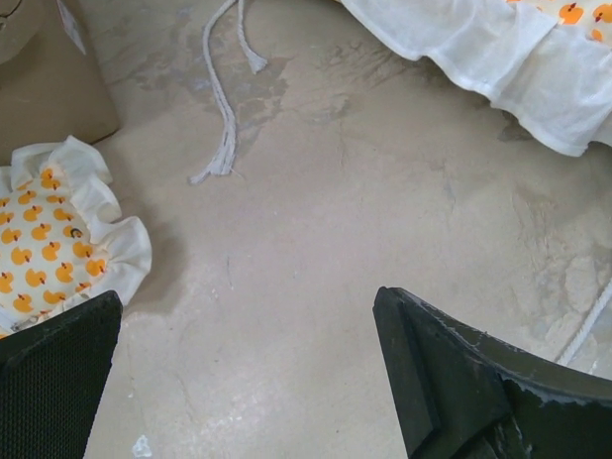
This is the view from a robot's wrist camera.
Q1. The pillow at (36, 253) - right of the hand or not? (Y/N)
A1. N.

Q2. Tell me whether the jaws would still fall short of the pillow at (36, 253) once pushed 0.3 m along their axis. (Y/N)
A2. N.

